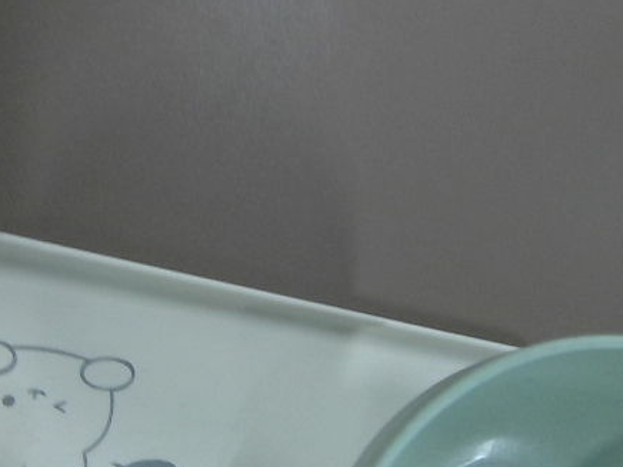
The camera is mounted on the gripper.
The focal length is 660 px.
Query: depth of the spot at <262, 146>
Round it.
Result: 11 inches.
Query: Which of the spot at <90, 82> and the spot at <356, 110> is at the greater distance from the camera?
Result: The spot at <356, 110>.
Query: By how much does the camera's distance to the spot at <523, 174> exceed its distance to the spot at <385, 417>? Round it.
Result: 2 inches.
Query: What's nearer the camera in this picture, the spot at <486, 114> or the spot at <282, 266>?
Result: The spot at <282, 266>.
